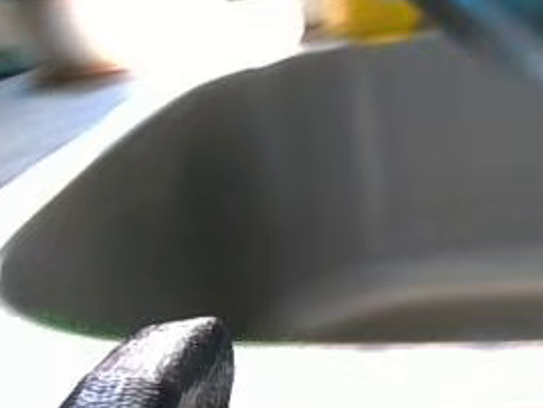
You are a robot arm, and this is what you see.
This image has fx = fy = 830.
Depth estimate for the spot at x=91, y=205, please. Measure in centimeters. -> 40.1 cm
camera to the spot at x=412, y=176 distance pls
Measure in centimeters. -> 63.5 cm
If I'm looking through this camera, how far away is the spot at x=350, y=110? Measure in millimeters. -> 619 mm
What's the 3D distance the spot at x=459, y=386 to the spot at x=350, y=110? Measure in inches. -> 18.0 in
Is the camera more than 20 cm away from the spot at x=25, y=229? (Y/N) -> Y
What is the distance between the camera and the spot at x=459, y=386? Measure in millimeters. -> 176 mm
